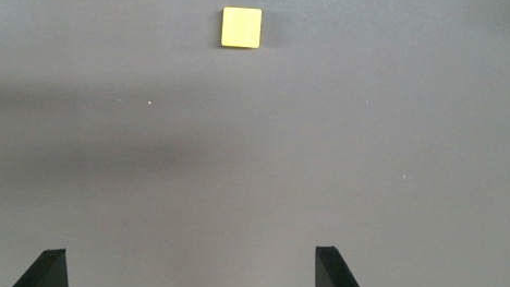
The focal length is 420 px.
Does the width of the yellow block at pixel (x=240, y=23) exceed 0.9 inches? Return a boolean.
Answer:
true
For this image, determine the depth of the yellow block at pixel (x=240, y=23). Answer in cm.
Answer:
56.2 centimetres
